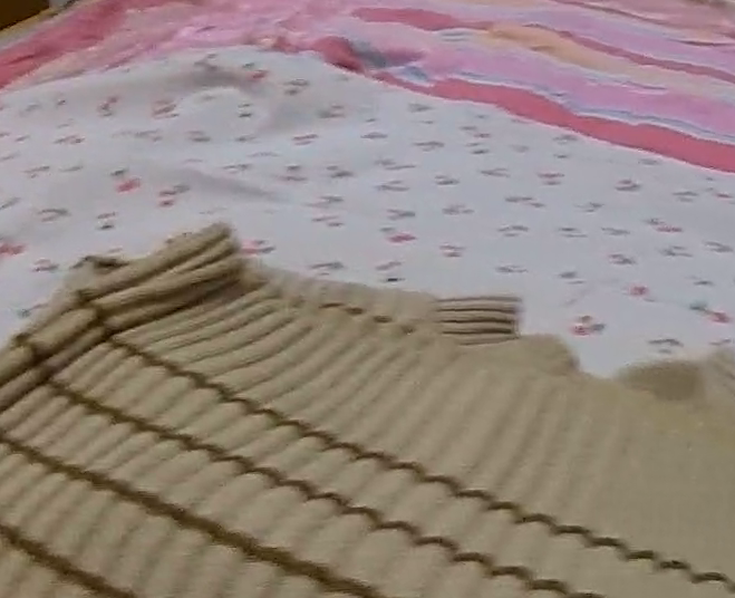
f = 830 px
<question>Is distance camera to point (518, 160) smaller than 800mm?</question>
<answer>yes</answer>
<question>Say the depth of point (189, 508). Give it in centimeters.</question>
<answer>approx. 22.0cm</answer>
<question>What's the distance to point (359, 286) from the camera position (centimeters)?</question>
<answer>approx. 35.6cm</answer>
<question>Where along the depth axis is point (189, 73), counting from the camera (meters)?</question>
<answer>approx. 0.572m</answer>
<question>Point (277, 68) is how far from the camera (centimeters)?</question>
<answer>approx. 57.2cm</answer>
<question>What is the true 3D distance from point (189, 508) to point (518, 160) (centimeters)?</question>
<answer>approx. 36.0cm</answer>
